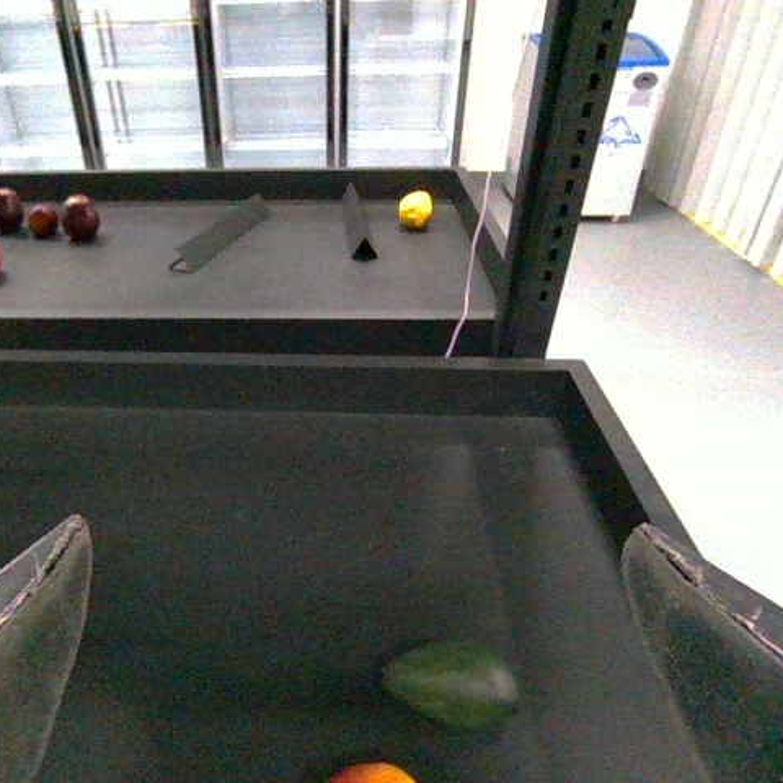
Tell me the width of the green fruit in the real world. Report lengths in inches. Number only.
Answer:
2.3
Determine the length of the green fruit. Report lengths in inches. Number only.
Answer:
3.3
distance from camera to the green fruit in inches? Number only.
Answer:
18.0
